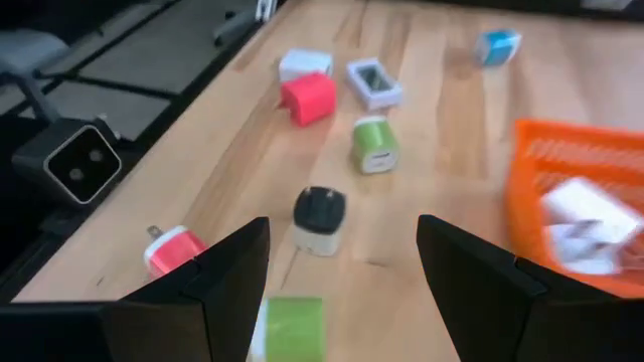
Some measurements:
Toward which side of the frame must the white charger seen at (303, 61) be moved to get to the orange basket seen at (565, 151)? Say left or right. right
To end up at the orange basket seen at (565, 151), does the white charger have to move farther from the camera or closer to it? closer
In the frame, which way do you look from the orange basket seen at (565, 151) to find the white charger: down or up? up
